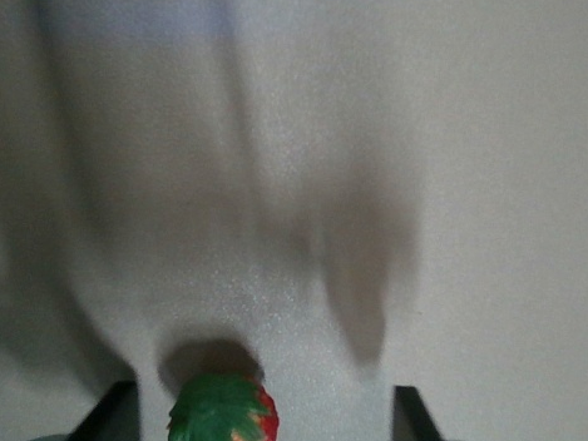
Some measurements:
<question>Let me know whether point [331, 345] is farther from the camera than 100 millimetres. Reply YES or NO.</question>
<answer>YES.</answer>
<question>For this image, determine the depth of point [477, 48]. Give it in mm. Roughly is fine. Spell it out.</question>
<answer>One hundred twenty-seven millimetres.</answer>
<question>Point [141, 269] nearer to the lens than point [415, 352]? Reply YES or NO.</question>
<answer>YES.</answer>
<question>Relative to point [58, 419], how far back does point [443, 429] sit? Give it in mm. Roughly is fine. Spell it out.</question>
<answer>Thirty-two millimetres.</answer>
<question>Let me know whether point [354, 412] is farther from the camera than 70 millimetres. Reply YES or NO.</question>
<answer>YES.</answer>
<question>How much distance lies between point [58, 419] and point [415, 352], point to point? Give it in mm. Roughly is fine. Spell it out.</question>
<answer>One hundred fourteen millimetres.</answer>
